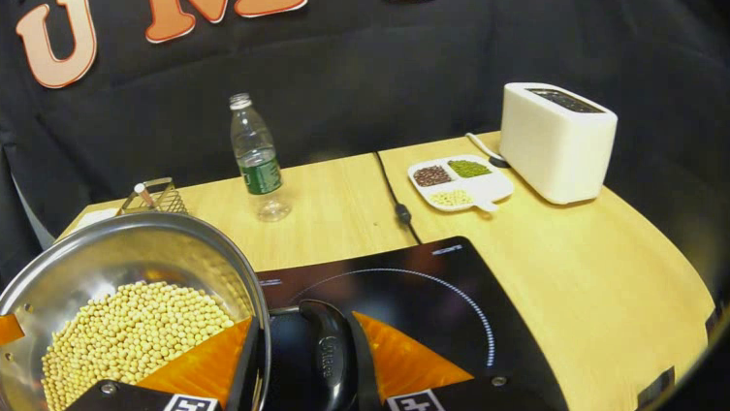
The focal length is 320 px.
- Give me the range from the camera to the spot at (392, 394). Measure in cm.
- 8 cm
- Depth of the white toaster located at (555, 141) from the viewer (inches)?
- 16 in
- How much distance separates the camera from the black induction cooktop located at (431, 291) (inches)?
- 12 in
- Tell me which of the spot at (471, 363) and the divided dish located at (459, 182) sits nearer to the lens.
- the spot at (471, 363)
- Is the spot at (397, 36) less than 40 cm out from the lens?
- no
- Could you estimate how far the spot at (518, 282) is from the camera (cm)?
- 35 cm
